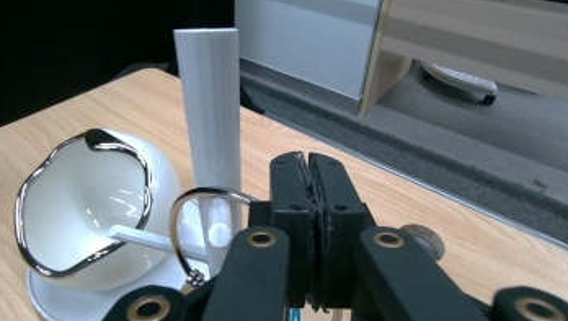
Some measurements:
From the look of it, the spot at (18, 48) is 1.06 m from the camera.
In this image, the depth of the spot at (456, 264) is roughly 0.36 m.
The distance between the lens and the spot at (335, 57) is 1.58 m.
Along the depth axis, the spot at (549, 196) lies beyond the spot at (420, 255) by 1.24 m.
The segment joining the spot at (549, 196) and the spot at (335, 57) has a length of 0.98 m.
The distance from the spot at (337, 2) to the spot at (456, 264) is 1.32 m.
The camera is separated from the spot at (337, 2) by 1.44 m.
